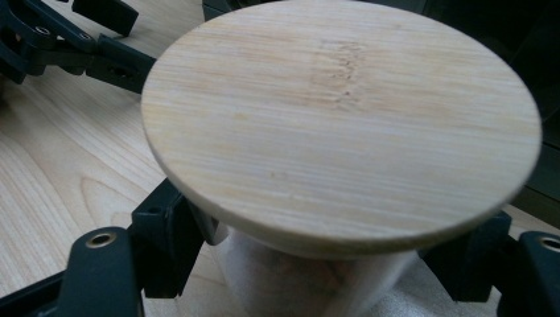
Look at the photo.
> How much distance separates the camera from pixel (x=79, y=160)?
15.1 centimeters
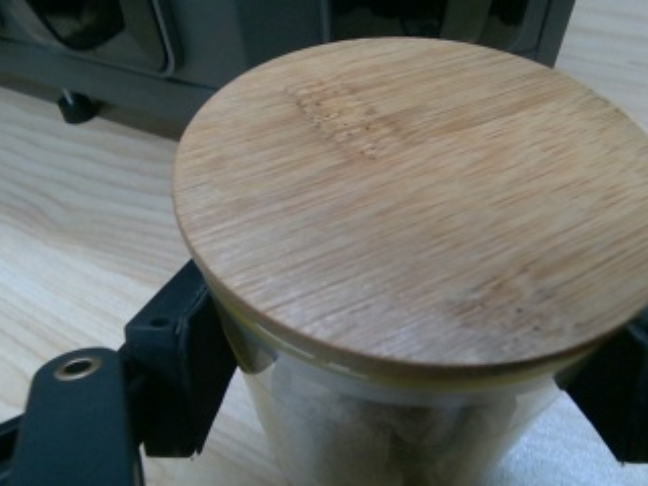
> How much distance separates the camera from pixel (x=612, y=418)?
7.0 centimeters
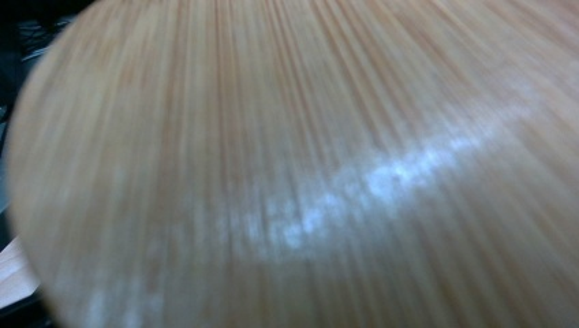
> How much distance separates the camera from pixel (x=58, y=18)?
153.5 centimeters
